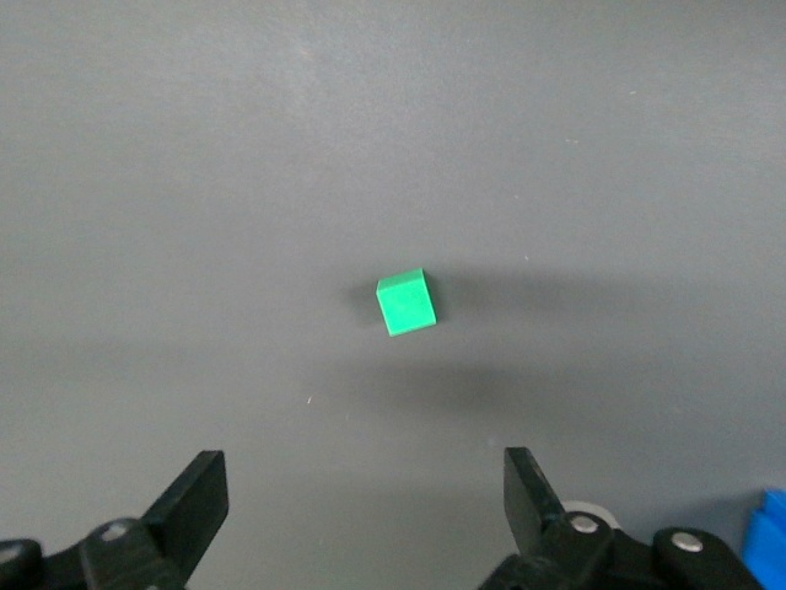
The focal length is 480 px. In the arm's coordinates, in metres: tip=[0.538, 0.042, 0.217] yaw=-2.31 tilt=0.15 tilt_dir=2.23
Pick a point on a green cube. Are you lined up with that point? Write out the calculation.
Green cube: at (405, 304)
Going straight down, the gripper lands at: (389, 325)
Offset right in the image ≈ 0.011 m
Offset up in the image ≈ 0.016 m
Image right, in the arm's axes = (cos(yaw), sin(yaw)) = (cos(-2.31), sin(-2.31)) = (-0.674, -0.739)
Image up, in the arm's axes = (-sin(yaw), cos(yaw)) = (0.739, -0.674)
Move = offset right × image right + offset up × image up = 0.011 × (-0.674, -0.739) + 0.016 × (0.739, -0.674) = (0.004, -0.019) m
Goal = tip + move = (0.538, 0.042) + (0.004, -0.019) = (0.542, 0.023) m
Distance to move = √(0.004² + (-0.019)²) = 0.019 m
Lined up (within 0.02 m)? 0.019 < 0.02, so yes
